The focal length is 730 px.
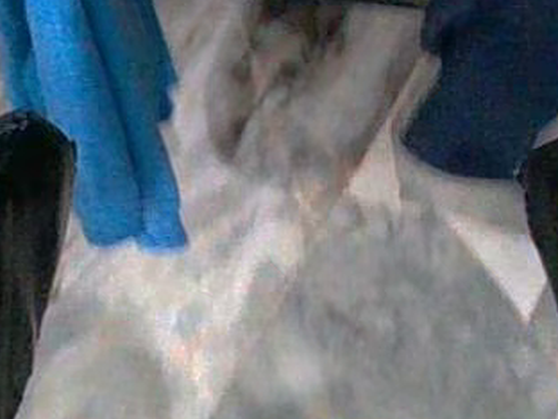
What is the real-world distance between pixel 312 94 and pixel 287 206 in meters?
0.161

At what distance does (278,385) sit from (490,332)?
23.3cm

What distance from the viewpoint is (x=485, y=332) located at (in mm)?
795

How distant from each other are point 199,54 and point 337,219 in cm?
29.0

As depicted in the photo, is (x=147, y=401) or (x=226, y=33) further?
(x=226, y=33)

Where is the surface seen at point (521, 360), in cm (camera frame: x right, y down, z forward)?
(25.1, 15.5, 78.5)

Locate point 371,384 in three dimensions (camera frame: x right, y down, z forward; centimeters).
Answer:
(9.3, 17.6, 76.6)

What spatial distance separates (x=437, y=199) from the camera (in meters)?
0.858

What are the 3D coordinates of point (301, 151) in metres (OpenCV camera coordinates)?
(0.027, -0.071, 0.878)

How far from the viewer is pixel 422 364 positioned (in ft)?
2.550

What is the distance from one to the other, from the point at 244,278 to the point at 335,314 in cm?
10.6

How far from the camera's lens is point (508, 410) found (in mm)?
764

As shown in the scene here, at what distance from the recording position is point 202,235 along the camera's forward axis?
828mm

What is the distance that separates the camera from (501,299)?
81.1 cm

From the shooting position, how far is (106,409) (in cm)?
74.3

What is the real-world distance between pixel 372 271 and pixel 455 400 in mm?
154

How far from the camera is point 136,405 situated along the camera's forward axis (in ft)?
2.446

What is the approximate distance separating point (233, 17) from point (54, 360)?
495 mm

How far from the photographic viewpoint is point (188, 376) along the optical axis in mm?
761
